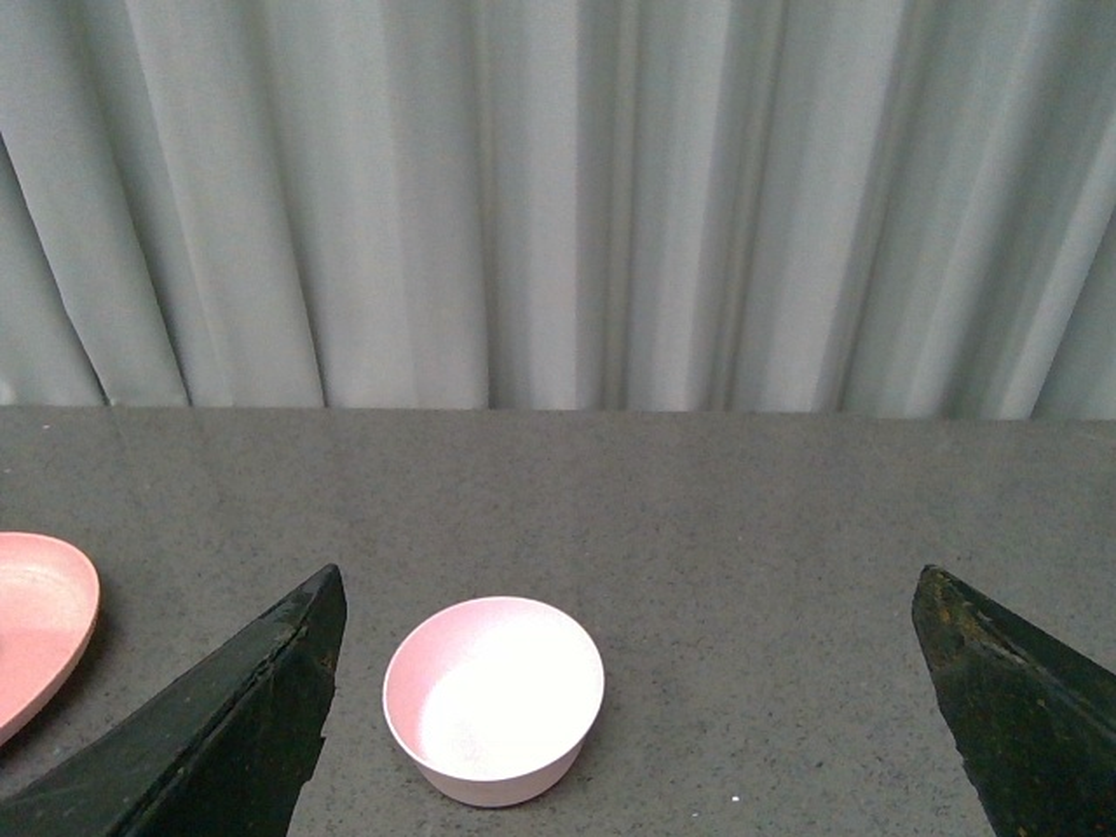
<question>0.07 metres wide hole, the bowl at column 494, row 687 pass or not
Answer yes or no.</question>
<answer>no</answer>
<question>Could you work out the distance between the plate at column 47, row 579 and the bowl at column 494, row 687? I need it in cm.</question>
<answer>My estimate is 33.9 centimetres.</answer>
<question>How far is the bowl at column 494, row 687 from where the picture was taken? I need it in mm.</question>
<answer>The depth is 432 millimetres.</answer>
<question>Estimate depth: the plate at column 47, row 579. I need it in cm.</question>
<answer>Its depth is about 49.6 centimetres.</answer>
